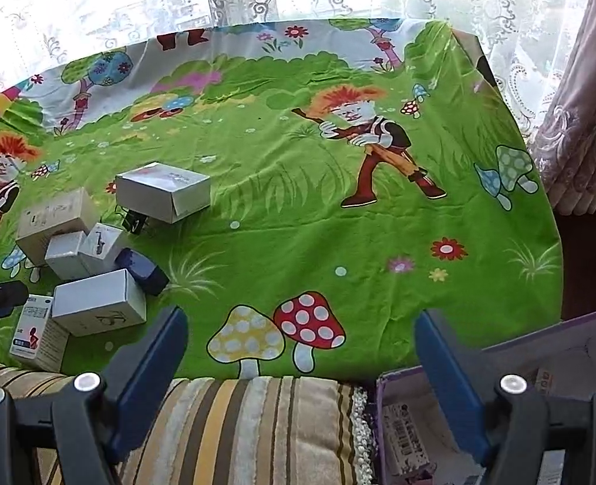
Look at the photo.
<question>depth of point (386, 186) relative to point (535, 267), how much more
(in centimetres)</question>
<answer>It's 8.9 centimeters deeper.</answer>
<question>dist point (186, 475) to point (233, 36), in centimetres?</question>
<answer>~69.1 centimeters</answer>
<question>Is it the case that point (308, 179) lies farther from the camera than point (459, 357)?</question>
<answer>Yes.</answer>
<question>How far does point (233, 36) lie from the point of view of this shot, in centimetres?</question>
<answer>I'd say 60.8 centimeters.</answer>
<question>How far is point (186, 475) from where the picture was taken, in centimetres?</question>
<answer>Depth: 16.1 centimeters.</answer>
